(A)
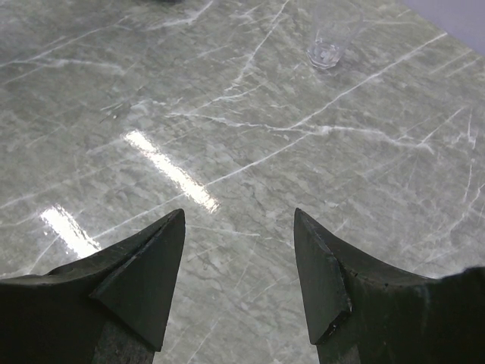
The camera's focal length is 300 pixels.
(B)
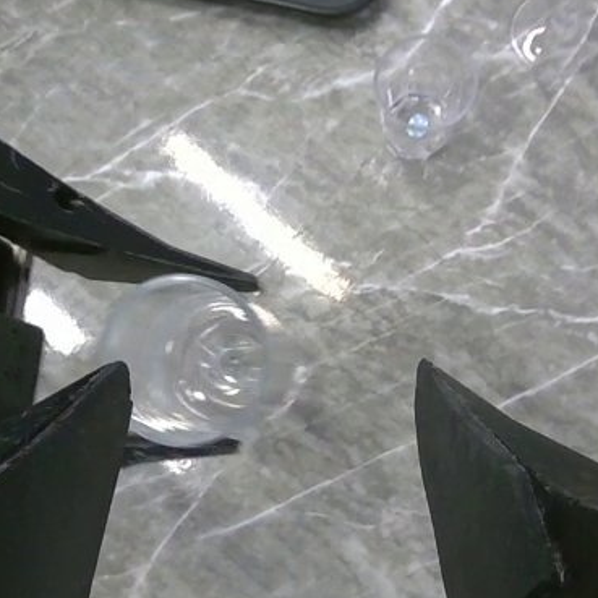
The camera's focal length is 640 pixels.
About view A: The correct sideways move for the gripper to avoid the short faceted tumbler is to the left.
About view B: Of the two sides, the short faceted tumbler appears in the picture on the right.
